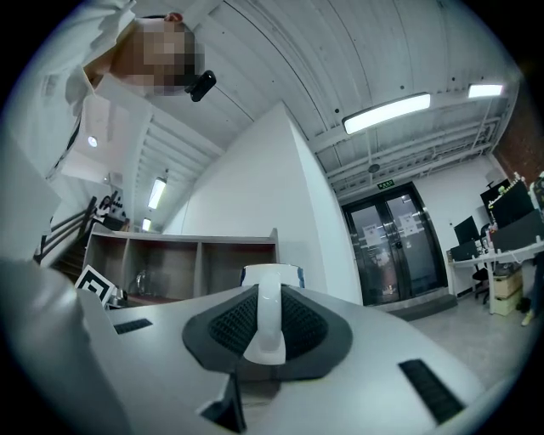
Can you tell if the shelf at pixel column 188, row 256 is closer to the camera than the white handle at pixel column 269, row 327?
no

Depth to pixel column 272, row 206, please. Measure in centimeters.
69 centimeters

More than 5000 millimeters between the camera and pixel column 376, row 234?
no

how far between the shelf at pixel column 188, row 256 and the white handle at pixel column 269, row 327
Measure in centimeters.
51 centimeters

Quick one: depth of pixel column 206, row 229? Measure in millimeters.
1130 millimeters

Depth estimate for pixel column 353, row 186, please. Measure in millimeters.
2622 millimeters

